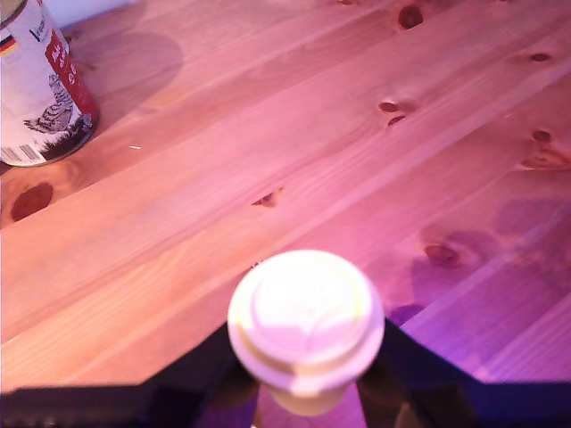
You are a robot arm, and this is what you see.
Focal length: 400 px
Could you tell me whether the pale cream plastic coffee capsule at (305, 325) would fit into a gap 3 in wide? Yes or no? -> Yes
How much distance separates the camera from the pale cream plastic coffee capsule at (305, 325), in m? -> 0.082 m
